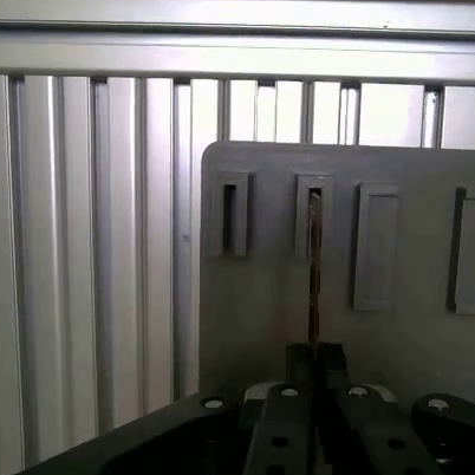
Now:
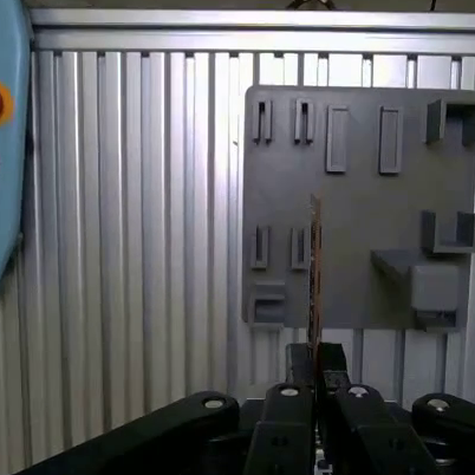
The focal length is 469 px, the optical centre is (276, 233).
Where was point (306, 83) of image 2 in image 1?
[318, 138]
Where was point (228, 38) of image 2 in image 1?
[172, 50]
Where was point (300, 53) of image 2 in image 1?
[307, 81]
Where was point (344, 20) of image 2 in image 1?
[392, 20]
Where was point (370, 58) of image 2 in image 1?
[438, 91]
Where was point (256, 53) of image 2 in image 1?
[225, 80]
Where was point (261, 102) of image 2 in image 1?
[230, 182]
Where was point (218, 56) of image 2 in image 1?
[152, 83]
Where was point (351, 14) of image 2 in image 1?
[406, 8]
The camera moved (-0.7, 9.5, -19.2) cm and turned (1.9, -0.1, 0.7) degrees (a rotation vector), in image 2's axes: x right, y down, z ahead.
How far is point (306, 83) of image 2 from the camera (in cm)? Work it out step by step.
Match in image 1: (318, 138)
Lens distortion: small
With the camera's turn undone = (318, 138) rotated by (-1.9, 0.1, -0.7) degrees = (318, 154)
Parallax in y = 154 - 83 = 71 px
Pixels from centre = 154 - 233 = -79 px
Depth = (focal length * move down - pixels from centre * move ahead) / parallax = (469 * 9.5 - (-79) * (-19.2)) / 71 = (4455.5 - 1516.8) / 71 = 2938.7 / 71 = 41.4 cm
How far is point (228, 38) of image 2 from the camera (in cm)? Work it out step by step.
Match in image 1: (172, 50)
Lens distortion: small
With the camera's turn undone = (172, 50) rotated by (-1.9, 0.1, -0.7) degrees = (172, 69)
Parallax in x = 172 - 228 = -56 px
Pixels from centre = 172 - 276 = -104 px
Depth = (focal length * move right - pixels from centre * move ahead) / parallax = (469 * (-0.7) - (-104) * (-19.2)) / (-56) = (-328.3 - 1996.8) / (-56) = -2325.1 / (-56) = 41.5 cm
